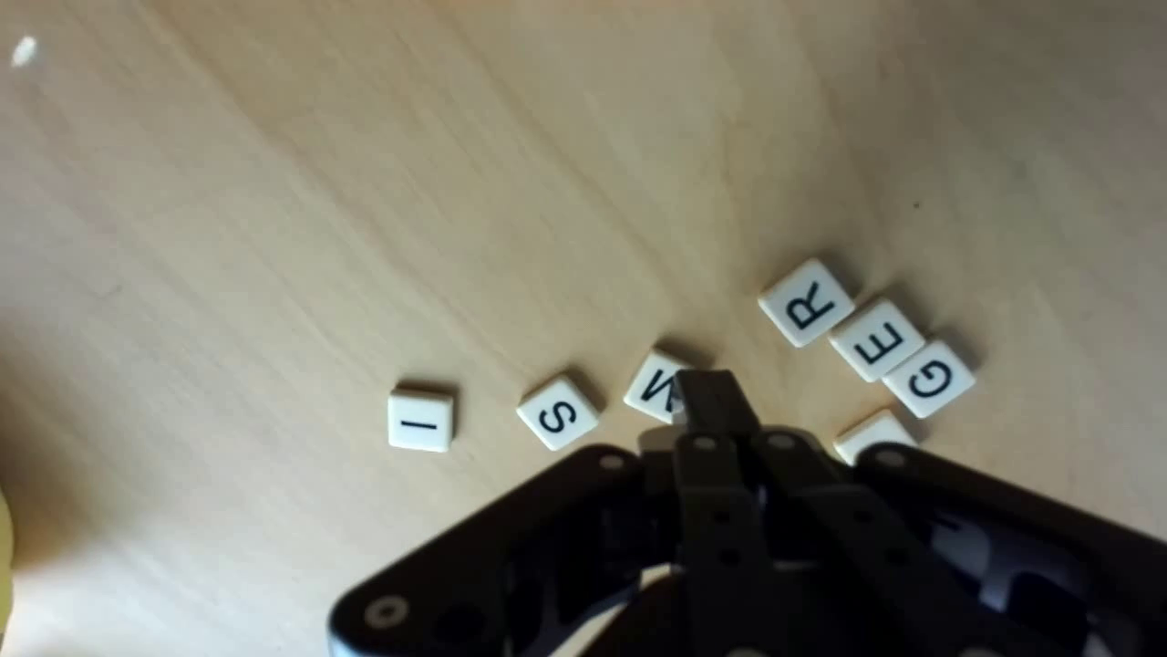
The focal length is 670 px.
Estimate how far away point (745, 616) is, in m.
0.076
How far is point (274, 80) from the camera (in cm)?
16.3
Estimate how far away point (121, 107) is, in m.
0.168
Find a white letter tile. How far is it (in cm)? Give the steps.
Pixel: (653, 382)
Edges: (646, 414), (673, 355)
Apparent size = √((673 − 646)² + (414 − 355)²) = 65 px
Physical size ≈ 1.9 cm
Depth = focal length × physical size / apparent size = 670 × 1.9 / 65 = 19.6 cm
